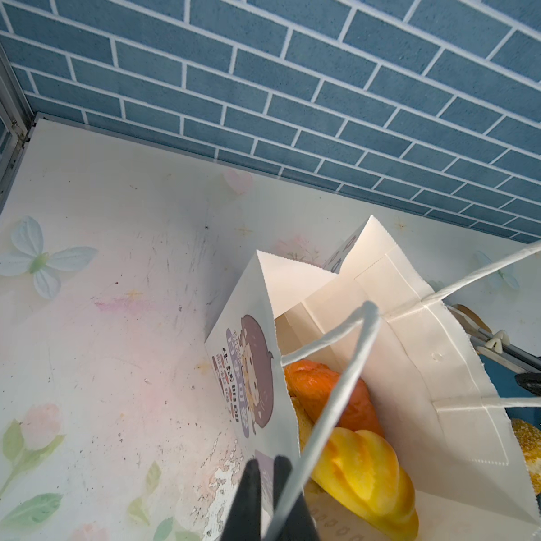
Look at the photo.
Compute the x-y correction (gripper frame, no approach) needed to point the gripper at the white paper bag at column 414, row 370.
10.8 cm to the right, then 5.5 cm down.
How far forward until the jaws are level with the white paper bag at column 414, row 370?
11.0 cm.
